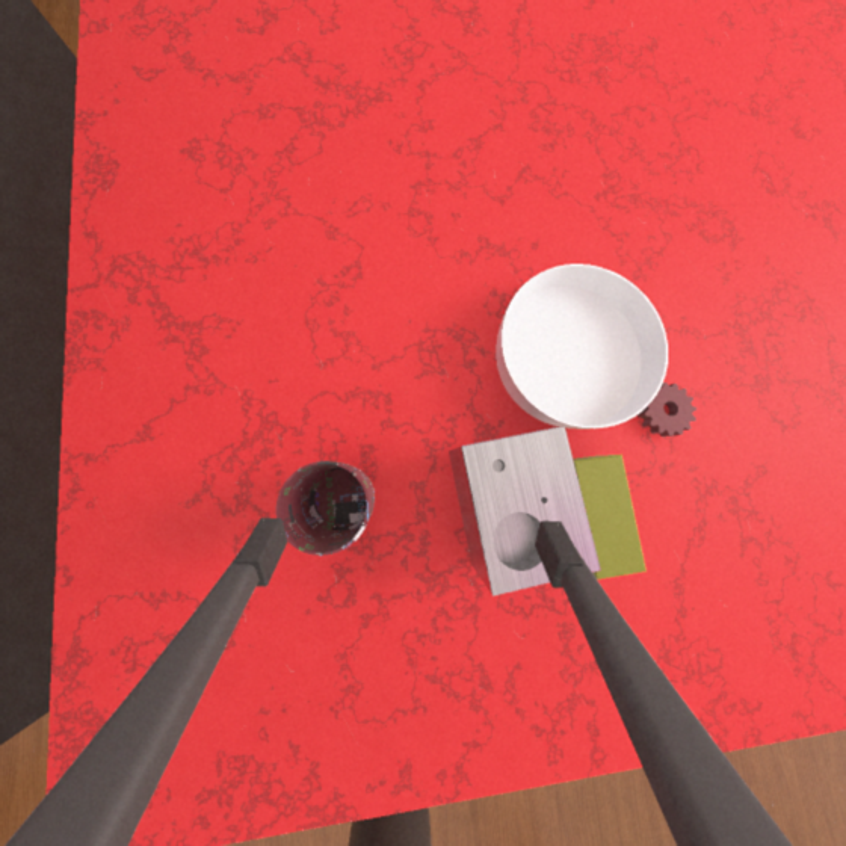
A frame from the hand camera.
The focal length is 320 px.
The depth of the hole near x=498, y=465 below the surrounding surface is 0.6 cm.
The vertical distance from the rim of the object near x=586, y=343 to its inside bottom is 2.2 cm.
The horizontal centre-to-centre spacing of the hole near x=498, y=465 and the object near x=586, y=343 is 11.7 cm.
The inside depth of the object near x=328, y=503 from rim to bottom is 5.9 cm.
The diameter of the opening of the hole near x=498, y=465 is 0.8 cm.
